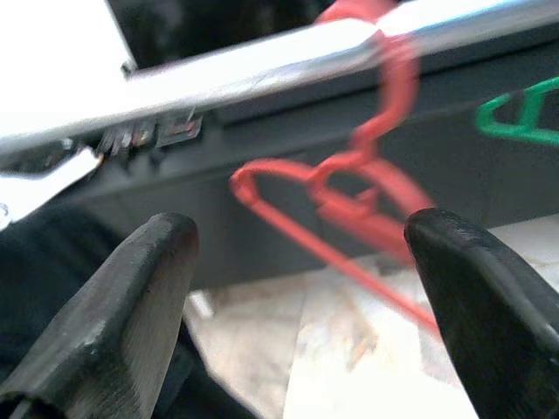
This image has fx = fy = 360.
What distance is the spot at pixel column 39, row 188 from the camera at? Answer: 0.706 m
The spot at pixel column 79, row 127 is how far from the camera? Answer: 0.151 m
Relative to the spot at pixel column 168, row 236, how far back does the spot at pixel column 307, row 305 sit? Answer: 0.938 m
Find the depth of the spot at pixel column 383, row 390. Answer: 0.802 m
